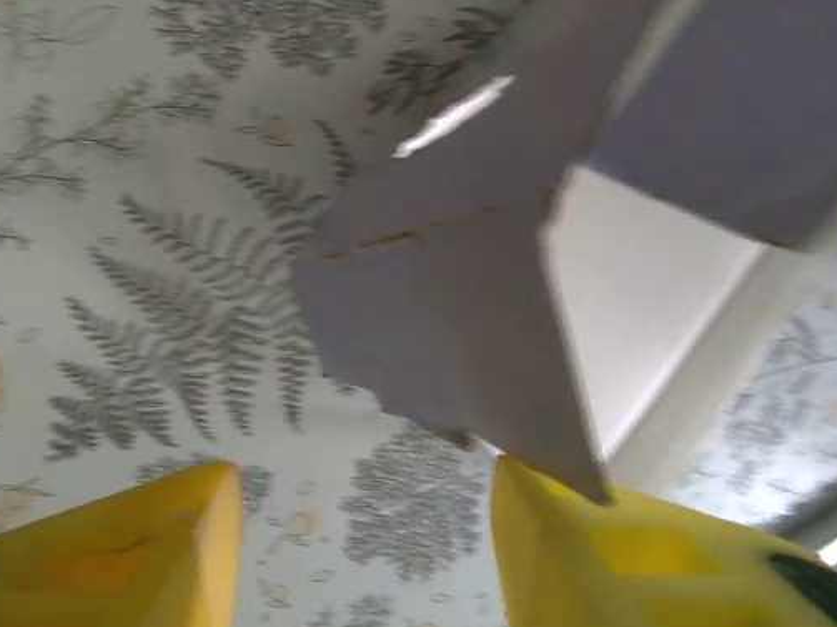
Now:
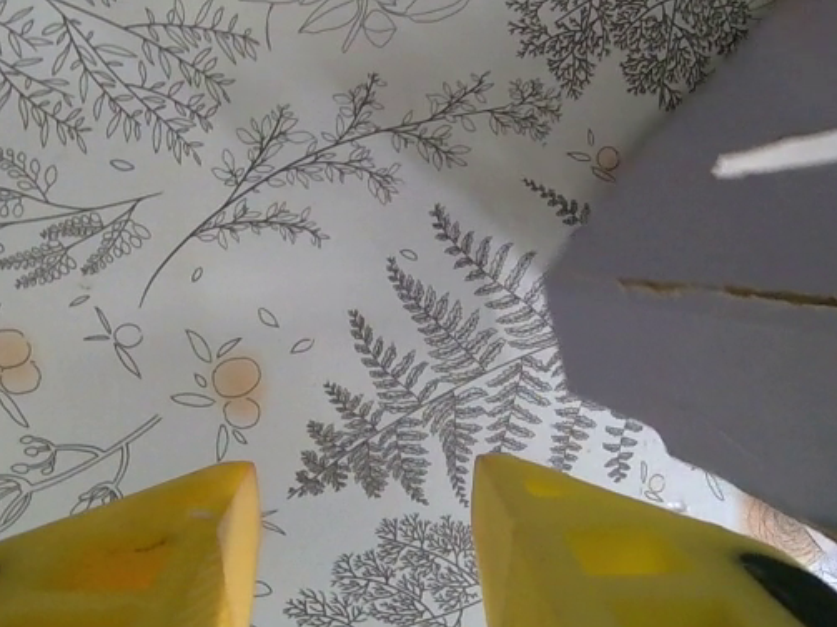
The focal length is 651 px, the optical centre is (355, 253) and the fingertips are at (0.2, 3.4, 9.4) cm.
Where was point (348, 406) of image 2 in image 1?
[82, 378]
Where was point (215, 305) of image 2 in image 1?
out of view
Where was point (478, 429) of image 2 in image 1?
[207, 375]
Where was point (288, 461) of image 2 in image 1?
[38, 434]
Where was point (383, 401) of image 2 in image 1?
[114, 367]
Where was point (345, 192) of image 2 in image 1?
[38, 199]
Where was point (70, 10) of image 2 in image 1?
out of view
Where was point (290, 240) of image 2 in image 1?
out of view
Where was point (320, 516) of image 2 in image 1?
[79, 474]
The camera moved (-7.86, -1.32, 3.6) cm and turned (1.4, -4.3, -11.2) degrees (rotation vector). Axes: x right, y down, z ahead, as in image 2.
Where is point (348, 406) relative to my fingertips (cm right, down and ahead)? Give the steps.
Match in image 1: (82, 378)
Lens distortion: small
With the camera's turn undone = (82, 378) rotated by (-1.4, 4.3, 11.2) degrees = (117, 341)
Shift in x = 117 - 348 = -231 px
Pixels from centre = 117 - 355 = -238 px
Depth = (focal length * move right - pixels from centre * move ahead) / shift = (651 * (-7.86) - (-238) * 3.6) / (-231) = (-5116.86 - (-856.8)) / (-231) = -4260.06 / (-231) = 18.4 cm
Right of the camera = (x - centre x) * depth / focal length = (348 - 355) * 18.4 / 651 = -0.2 cm
Down from the camera = (y - centre y) * depth / focal length = (406 - 253) * 18.4 / 651 = 4.3 cm
From the fingertips = (right, down, depth) - fingertips = (-0.2, 4.3, 18.4) - (0.2, 3.4, 9.4) = (-0.4, 0.9, 9.0) cm
Would the fingertips close on that exact spot? no
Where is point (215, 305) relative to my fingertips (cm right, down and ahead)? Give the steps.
Match in image 1: out of view, so can't triangulate
Depth ≈ 17.3 cm
Right of the camera = (x - centre x) * depth / focal length = (215 - 355) * 17.3 / 651 = -3.7 cm
Down from the camera = (y - centre y) * depth / focal length = (305 - 253) * 17.3 / 651 = 1.4 cm
From the fingertips = (right, down, depth) - fingertips = (-3.7, 1.4, 17.3) - (0.2, 3.4, 9.4) = (-3.9, -2.0, 7.9) cm
Would the fingertips close on that exact spot? no
